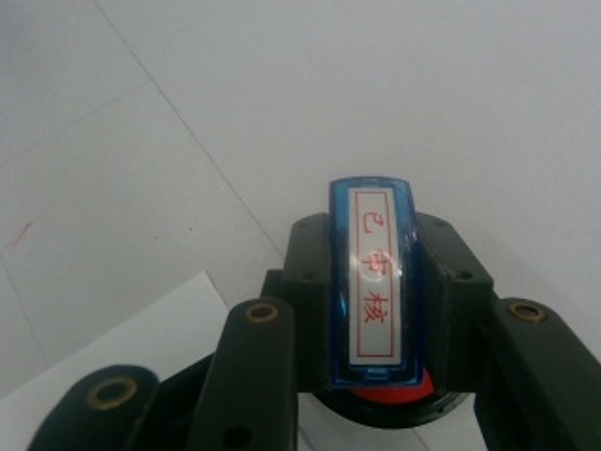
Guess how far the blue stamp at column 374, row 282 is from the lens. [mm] Roughly 86 millimeters
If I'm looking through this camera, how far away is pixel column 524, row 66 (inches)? Roughly 7.1 inches
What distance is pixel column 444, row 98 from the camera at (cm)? Roughly 17.9 centimeters
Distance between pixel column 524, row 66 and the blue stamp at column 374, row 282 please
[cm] Roughly 15.6 centimeters
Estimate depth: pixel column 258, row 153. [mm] Roughly 179 millimeters
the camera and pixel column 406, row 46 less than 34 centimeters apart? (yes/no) Yes
